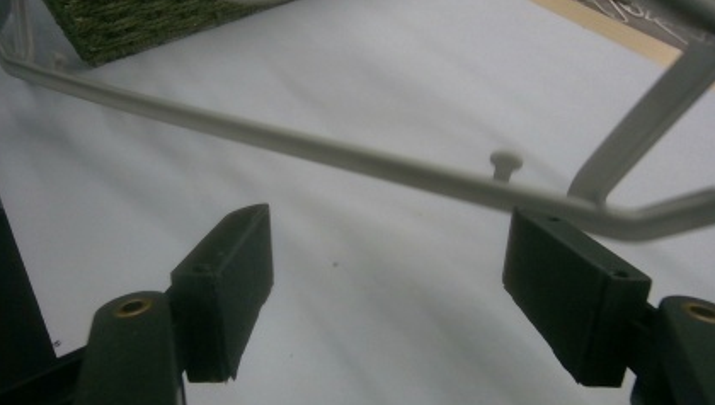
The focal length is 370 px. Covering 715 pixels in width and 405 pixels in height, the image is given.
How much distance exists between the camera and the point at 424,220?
0.23m

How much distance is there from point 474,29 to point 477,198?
21.5cm

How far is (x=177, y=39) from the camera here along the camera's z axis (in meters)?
0.32

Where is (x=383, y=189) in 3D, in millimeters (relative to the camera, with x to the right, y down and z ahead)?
(17, -8, 240)

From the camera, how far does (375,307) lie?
196 mm

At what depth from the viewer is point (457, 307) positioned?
0.20 metres

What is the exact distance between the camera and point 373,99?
291 mm

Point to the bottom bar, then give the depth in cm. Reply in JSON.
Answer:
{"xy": [336, 155], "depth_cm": 24.7}

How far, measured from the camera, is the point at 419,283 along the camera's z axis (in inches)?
8.09

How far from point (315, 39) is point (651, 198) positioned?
289 mm

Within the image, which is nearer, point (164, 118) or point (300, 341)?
point (300, 341)

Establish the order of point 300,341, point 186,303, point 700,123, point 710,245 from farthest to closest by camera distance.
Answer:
point 700,123 → point 710,245 → point 300,341 → point 186,303

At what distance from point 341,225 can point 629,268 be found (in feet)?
0.54

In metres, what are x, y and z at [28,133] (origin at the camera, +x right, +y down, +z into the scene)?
(-0.224, -0.047, 0.248)

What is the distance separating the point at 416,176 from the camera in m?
0.24

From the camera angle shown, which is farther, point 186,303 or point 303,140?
point 303,140

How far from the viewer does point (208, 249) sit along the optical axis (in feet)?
0.25

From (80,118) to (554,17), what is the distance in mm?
445
